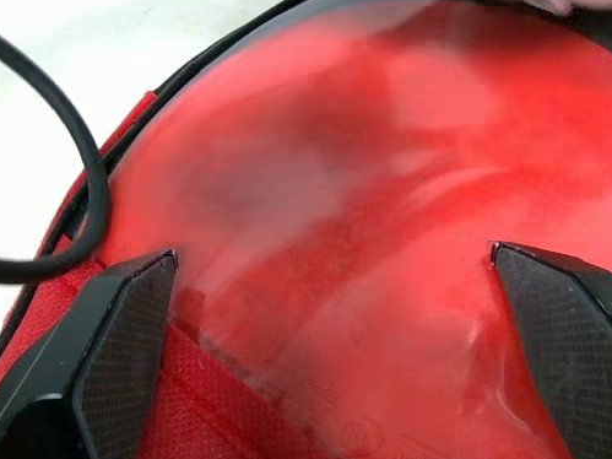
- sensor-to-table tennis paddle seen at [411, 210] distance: 114 millimetres.
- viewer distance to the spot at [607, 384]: 70 millimetres.
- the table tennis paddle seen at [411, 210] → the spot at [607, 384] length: 54 millimetres.
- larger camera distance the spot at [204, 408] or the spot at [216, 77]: The spot at [216, 77].
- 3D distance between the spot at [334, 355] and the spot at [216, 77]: 83 millimetres.
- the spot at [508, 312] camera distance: 100 millimetres.
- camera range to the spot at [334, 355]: 101 millimetres.
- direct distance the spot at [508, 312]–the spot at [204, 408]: 64 millimetres.
